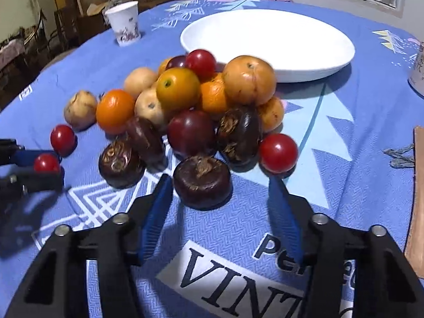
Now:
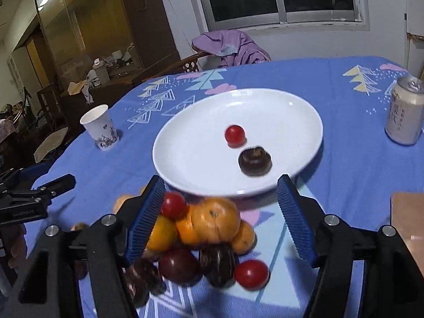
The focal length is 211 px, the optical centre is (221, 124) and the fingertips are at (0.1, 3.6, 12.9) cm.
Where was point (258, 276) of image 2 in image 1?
[288, 153]
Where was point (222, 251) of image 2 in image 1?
[252, 114]
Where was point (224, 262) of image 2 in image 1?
[252, 127]
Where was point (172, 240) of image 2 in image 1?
[193, 99]
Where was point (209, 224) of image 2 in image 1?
[246, 74]
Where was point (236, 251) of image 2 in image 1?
[263, 124]
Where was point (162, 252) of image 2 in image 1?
[178, 109]
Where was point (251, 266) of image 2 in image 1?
[282, 140]
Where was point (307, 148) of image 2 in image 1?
[338, 62]
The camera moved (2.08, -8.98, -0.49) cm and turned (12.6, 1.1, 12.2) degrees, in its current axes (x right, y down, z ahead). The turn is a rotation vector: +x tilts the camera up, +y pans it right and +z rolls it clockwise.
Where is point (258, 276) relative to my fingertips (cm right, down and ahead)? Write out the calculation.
Same point in image 1: (288, 153)
Lens distortion: too large to triangulate
Estimated depth ~ 14.4 cm
Right of the camera ~ 3.1 cm
Down from the camera ~ 13.0 cm
Offset = (right, down, depth) - fingertips = (3.1, 13.0, 14.4) - (0.1, 3.6, 12.9) = (3.0, 9.4, 1.5) cm
Would the fingertips close on that exact spot? no
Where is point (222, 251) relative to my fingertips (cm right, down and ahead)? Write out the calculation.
Same point in image 1: (252, 114)
Lens distortion: too large to triangulate
Estimated depth ~ 16.2 cm
Right of the camera ~ 0.1 cm
Down from the camera ~ 11.2 cm
Offset = (right, down, depth) - fingertips = (0.1, 11.2, 16.2) - (0.1, 3.6, 12.9) = (0.0, 7.6, 3.3) cm
Would the fingertips close on that exact spot? no
